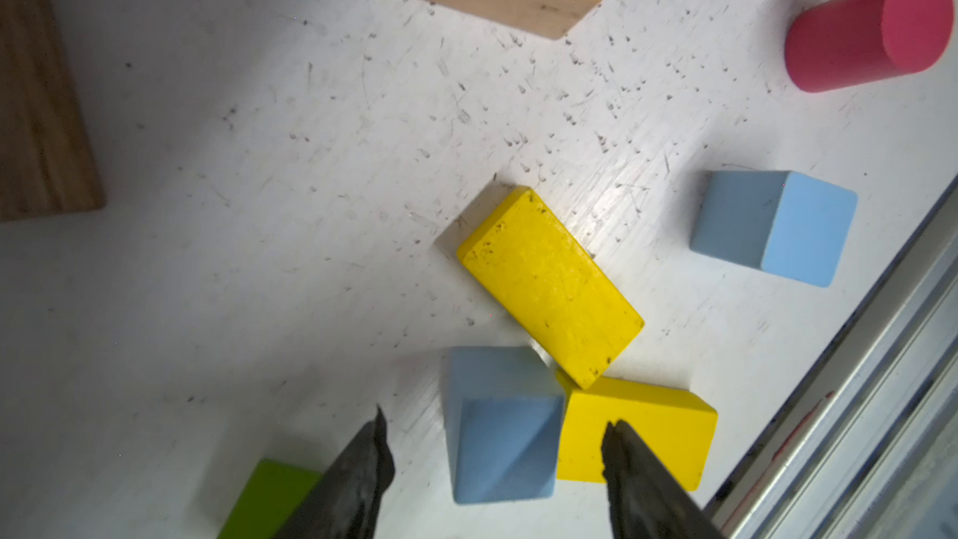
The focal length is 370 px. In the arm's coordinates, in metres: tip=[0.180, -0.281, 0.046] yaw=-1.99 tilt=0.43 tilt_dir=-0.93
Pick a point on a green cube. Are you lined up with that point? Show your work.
Green cube: pixel (279, 485)
Going straight down, the gripper lands at: (489, 421)
Offset right in the image ~ -0.061 m
Offset up in the image ~ -0.024 m
Image right, in the arm's axes = (cos(yaw), sin(yaw)) = (cos(-1.99), sin(-1.99)) = (-0.407, -0.913)
Image up, in the arm's axes = (-sin(yaw), cos(yaw)) = (0.913, -0.407)
Move = offset right * image right + offset up * image up = -0.061 * (-0.407, -0.913) + (-0.024) * (0.913, -0.407) = (0.003, 0.065) m
New position = tip + move = (0.180, -0.281) + (0.003, 0.065) = (0.183, -0.216) m
Distance to move = sqrt(0.003**2 + 0.065**2) = 0.065 m
Lined up (within 0.02 m)? 0.065 >= 0.02, so no
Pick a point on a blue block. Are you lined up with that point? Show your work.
Blue block: pixel (775, 221)
Going straight down, the gripper lands at: (489, 421)
Offset right in the image ~ 0.088 m
Offset up in the image ~ 0.050 m
Image right, in the arm's axes = (cos(yaw), sin(yaw)) = (cos(-1.99), sin(-1.99)) = (-0.407, -0.913)
Image up, in the arm's axes = (-sin(yaw), cos(yaw)) = (0.913, -0.407)
Move = offset right * image right + offset up * image up = 0.088 * (-0.407, -0.913) + 0.050 * (0.913, -0.407) = (0.010, -0.101) m
New position = tip + move = (0.180, -0.281) + (0.010, -0.101) = (0.190, -0.382) m
Distance to move = sqrt(0.010**2 + (-0.101)**2) = 0.101 m
Lined up (within 0.02 m)? 0.101 >= 0.02, so no
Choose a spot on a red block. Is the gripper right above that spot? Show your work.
Red block: pixel (876, 34)
Going straight down, the gripper lands at: (489, 421)
Offset right in the image ~ 0.121 m
Offset up in the image ~ 0.103 m
Image right, in the arm's axes = (cos(yaw), sin(yaw)) = (cos(-1.99), sin(-1.99)) = (-0.407, -0.913)
Image up, in the arm's axes = (-sin(yaw), cos(yaw)) = (0.913, -0.407)
Move = offset right * image right + offset up * image up = 0.121 * (-0.407, -0.913) + 0.103 * (0.913, -0.407) = (0.045, -0.152) m
New position = tip + move = (0.180, -0.281) + (0.045, -0.152) = (0.225, -0.433) m
Distance to move = sqrt(0.045**2 + (-0.152)**2) = 0.159 m
Lined up (within 0.02 m)? 0.159 >= 0.02, so no
